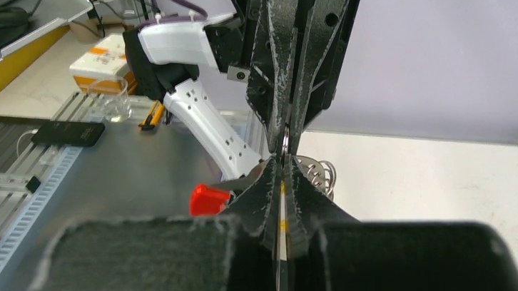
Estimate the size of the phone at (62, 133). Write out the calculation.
Physical size ≈ 15.2 cm
Endpoints: (37, 132), (101, 135)
Size in the image = sqrt((101 - 37)^2 + (135 - 132)^2) = 64 px
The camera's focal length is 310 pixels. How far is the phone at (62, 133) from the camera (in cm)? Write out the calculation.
Distance from the camera = focal length * physical size / size in the image = 310 * 15.2 / 64 = 73.6 cm
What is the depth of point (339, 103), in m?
0.797
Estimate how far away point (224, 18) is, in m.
0.355
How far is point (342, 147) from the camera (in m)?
0.774
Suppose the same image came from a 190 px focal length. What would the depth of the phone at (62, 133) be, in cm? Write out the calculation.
Distance from the camera = focal length * physical size / size in the image = 190 * 15.2 / 64 = 45.1 cm
